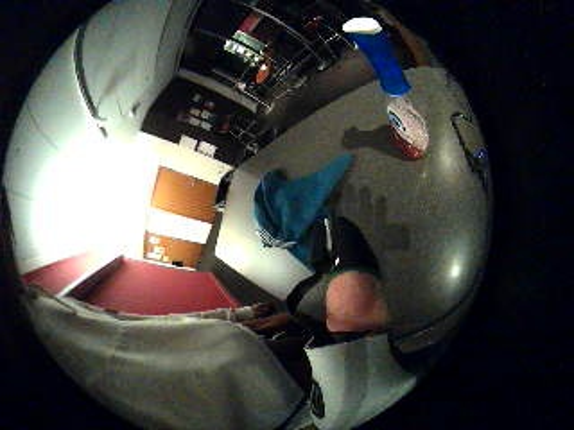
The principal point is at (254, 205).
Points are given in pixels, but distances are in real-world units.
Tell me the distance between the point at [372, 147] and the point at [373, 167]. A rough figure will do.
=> 5 centimeters
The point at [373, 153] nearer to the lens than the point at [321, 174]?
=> Yes
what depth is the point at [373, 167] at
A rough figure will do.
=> 24 centimeters
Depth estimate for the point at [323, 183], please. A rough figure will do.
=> 34 centimeters
